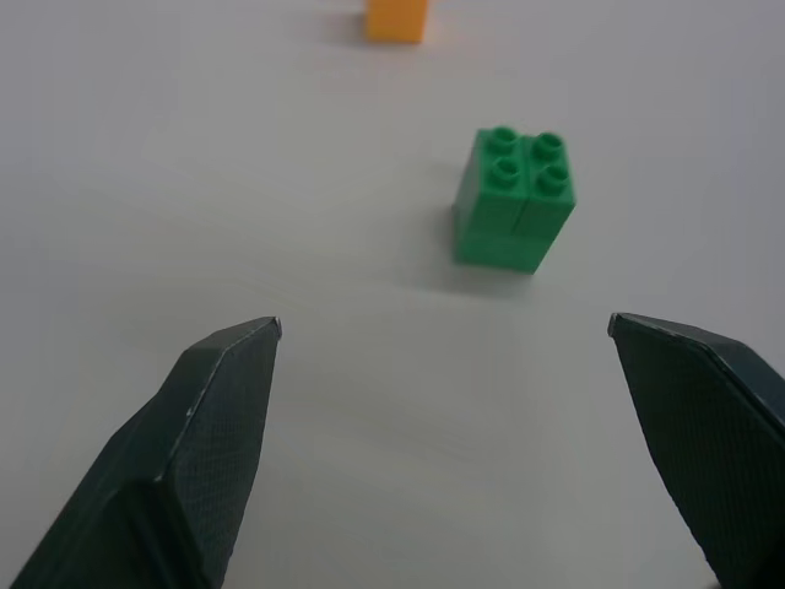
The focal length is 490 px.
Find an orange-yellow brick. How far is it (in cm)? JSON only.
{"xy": [390, 19], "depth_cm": 23.6}
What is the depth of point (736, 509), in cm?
6.5
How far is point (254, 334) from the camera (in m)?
0.087
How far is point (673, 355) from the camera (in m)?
0.080
